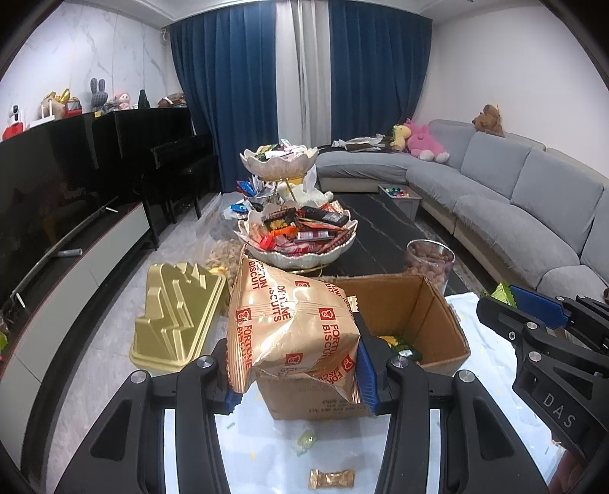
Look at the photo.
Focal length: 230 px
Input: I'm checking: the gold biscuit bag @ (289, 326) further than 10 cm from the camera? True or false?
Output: False
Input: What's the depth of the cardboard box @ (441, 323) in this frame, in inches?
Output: 10.4 in
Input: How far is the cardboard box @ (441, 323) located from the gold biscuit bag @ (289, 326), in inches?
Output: 10.5 in
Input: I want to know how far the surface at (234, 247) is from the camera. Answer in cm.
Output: 64.6 cm
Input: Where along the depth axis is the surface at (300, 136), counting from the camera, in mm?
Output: 2268 mm
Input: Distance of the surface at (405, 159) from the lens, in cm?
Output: 180.3 cm
